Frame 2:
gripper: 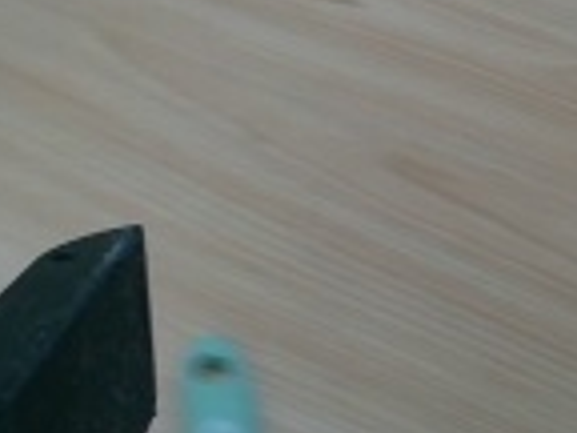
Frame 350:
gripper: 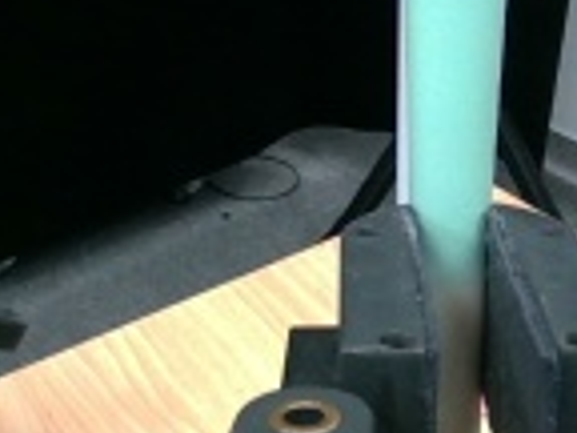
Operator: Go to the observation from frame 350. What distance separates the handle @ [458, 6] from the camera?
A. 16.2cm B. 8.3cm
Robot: B
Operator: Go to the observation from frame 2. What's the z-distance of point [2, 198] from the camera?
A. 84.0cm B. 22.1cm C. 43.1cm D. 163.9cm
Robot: B
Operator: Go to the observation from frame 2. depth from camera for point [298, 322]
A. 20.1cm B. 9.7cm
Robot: A
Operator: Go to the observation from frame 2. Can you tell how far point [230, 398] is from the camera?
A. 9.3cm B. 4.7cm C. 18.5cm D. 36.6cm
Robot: C
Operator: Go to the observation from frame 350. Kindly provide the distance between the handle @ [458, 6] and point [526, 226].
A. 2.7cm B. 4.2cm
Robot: A
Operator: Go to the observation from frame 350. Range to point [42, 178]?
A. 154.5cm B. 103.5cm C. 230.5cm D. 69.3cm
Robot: A
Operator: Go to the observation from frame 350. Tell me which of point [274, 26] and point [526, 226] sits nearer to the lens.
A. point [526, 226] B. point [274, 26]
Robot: A
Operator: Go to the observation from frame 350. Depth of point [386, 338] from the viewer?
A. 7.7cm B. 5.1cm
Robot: A
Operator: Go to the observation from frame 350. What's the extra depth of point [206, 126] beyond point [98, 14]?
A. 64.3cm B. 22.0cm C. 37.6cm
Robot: B
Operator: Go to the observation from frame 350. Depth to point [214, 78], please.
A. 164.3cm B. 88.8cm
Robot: A
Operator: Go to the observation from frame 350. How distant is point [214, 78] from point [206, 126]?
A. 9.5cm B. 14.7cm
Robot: A
